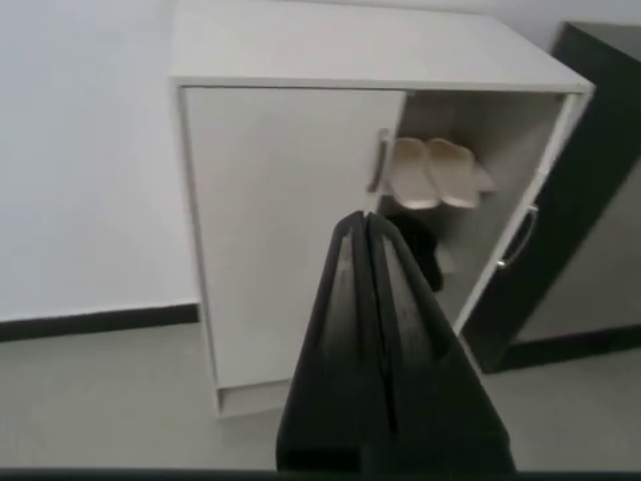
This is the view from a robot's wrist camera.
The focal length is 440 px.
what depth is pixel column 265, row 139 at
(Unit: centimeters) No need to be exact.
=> about 51cm
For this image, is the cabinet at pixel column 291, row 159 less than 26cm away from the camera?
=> no
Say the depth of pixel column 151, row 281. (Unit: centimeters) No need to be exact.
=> about 104cm
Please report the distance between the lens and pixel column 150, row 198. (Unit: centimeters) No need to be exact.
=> about 88cm
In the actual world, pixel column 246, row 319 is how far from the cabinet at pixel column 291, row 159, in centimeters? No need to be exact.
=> about 32cm
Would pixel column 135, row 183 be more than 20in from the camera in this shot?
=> yes
